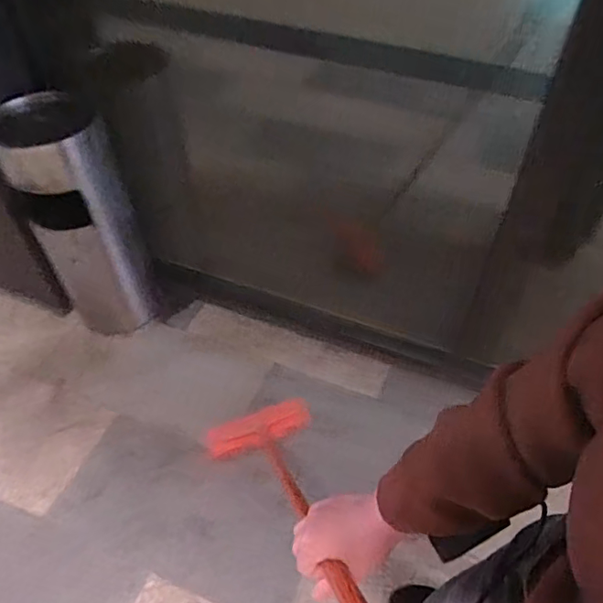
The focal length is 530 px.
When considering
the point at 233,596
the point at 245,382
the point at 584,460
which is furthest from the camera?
the point at 245,382

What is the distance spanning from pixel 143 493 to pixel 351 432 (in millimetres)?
507

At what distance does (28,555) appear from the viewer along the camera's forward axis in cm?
111.3

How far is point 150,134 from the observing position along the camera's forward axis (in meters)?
1.38

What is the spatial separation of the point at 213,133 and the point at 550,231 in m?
0.93

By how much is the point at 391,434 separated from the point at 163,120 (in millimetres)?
975

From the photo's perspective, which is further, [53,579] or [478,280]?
[478,280]

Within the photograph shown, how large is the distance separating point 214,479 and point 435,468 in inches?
36.13

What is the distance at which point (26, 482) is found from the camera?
124.2 cm

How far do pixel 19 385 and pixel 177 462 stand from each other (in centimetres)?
49.0

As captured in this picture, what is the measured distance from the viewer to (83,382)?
1407 millimetres

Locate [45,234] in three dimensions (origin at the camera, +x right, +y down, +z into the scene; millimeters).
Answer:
(-603, -154, 1283)

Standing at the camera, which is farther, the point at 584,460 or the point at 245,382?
the point at 245,382

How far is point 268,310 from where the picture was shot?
4.969 ft

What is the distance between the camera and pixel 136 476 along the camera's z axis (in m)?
1.23

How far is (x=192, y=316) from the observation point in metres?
1.54

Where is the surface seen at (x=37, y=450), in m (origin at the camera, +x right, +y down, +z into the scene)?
(-0.642, 0.367, 1.292)

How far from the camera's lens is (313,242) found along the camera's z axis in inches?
58.15

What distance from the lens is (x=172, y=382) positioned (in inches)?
53.33

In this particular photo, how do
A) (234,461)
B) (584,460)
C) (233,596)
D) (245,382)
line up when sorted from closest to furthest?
(584,460) < (233,596) < (234,461) < (245,382)

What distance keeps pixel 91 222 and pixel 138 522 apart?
691 mm

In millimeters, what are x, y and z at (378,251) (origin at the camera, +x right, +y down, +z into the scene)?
(210, -134, 1432)

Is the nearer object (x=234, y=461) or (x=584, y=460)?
(x=584, y=460)
